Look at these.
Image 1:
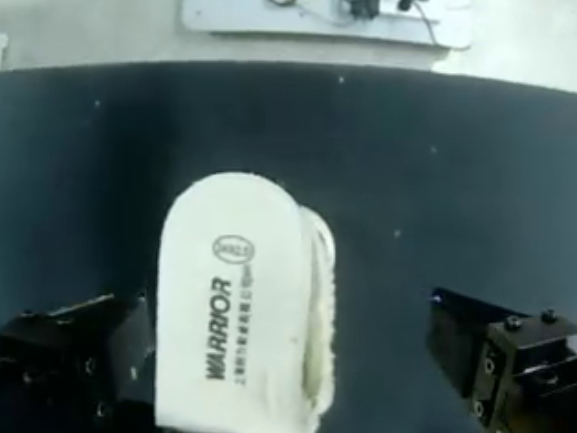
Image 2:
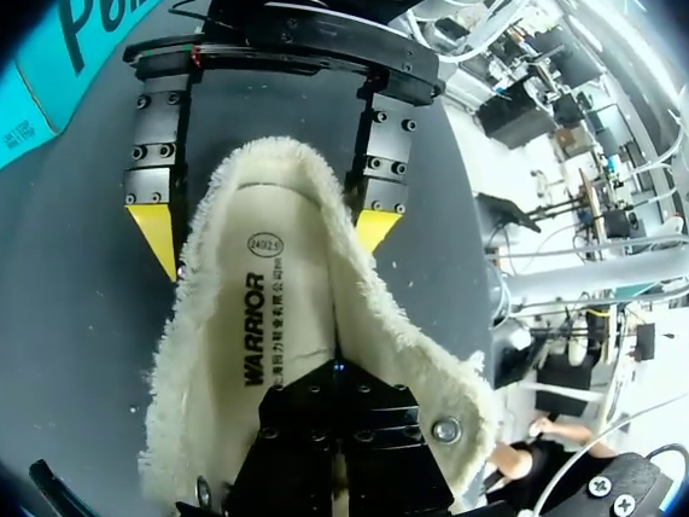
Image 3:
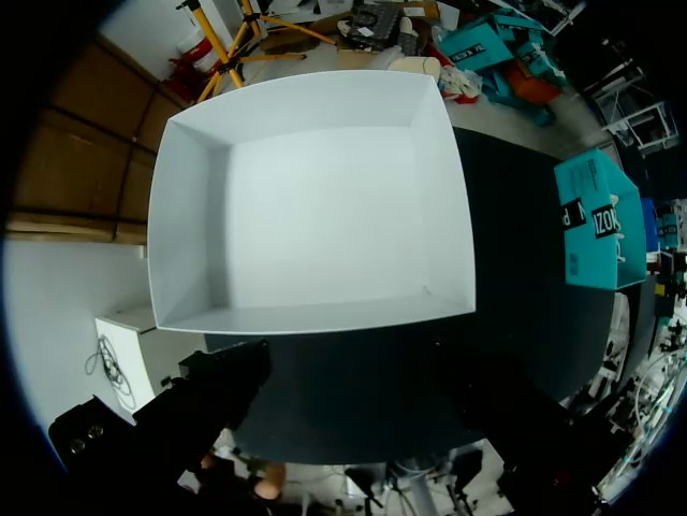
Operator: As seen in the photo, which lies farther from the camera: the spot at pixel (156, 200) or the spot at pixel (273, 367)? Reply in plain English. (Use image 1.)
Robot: It's the spot at pixel (156, 200).
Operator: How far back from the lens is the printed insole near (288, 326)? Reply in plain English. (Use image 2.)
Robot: 10.4 cm from the camera.
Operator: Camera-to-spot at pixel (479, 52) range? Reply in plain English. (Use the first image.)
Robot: Looks like 94.4 cm.
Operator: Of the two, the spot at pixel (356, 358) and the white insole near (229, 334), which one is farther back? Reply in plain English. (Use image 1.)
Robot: The spot at pixel (356, 358) is the more distant one.
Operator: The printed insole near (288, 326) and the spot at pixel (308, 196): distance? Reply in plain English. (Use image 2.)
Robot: Around 6.0 cm, point to point.
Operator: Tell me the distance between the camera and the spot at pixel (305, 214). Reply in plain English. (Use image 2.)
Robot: Roughly 11.6 cm from the viewpoint.
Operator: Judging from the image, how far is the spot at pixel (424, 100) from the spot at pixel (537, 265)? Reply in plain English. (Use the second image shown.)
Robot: Close to 159.8 cm.
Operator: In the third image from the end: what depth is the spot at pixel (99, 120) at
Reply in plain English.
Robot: About 32.7 cm.
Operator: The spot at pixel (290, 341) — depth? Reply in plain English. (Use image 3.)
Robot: That's 34.5 cm.
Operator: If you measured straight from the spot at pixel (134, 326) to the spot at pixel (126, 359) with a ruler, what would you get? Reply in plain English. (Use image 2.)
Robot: It comes to 2.0 cm.
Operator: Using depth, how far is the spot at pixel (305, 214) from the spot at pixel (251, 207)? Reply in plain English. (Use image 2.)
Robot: Straight line: 2.5 cm.
